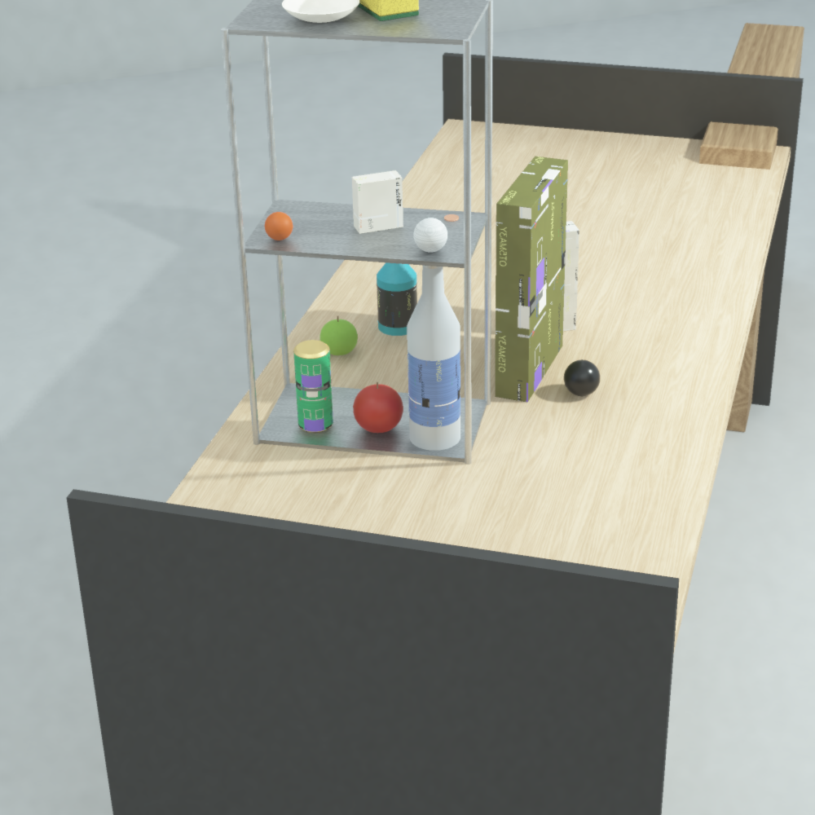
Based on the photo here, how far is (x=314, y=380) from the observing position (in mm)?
2456

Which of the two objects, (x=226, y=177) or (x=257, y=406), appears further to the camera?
(x=226, y=177)

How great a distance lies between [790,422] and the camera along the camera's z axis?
3.721 meters

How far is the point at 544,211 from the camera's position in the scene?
8.183ft

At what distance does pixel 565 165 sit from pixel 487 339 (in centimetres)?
29.7

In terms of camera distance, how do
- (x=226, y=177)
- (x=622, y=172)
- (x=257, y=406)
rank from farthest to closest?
(x=226, y=177), (x=622, y=172), (x=257, y=406)

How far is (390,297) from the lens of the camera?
2.750m

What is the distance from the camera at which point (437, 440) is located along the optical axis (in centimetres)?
244.8

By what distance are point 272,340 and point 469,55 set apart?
6.717ft

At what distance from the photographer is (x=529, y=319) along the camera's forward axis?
8.241ft

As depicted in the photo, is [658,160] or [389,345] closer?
[389,345]

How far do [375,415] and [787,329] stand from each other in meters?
1.923

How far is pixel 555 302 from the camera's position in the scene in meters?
2.647

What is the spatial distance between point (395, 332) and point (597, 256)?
470 millimetres

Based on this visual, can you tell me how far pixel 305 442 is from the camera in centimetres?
248.5

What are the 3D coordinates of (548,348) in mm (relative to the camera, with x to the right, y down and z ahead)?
(225, -94, 2655)

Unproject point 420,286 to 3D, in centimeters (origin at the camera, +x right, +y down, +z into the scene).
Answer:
(2.2, -21.3, 294.4)

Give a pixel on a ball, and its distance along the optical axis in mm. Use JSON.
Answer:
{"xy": [430, 235], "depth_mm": 2281}

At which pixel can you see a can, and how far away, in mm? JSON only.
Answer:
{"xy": [313, 385], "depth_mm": 2461}
